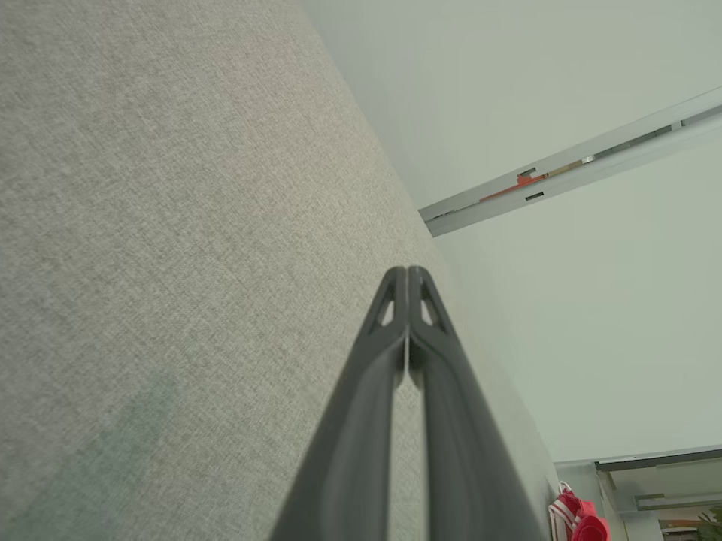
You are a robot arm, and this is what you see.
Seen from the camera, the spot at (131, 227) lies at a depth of 156 mm.
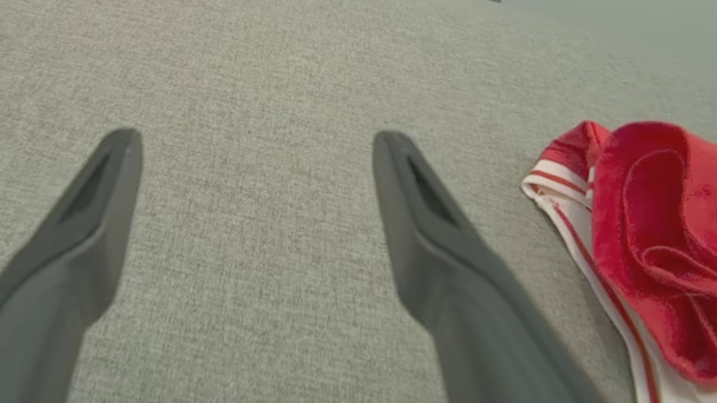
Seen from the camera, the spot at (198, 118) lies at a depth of 243 mm.
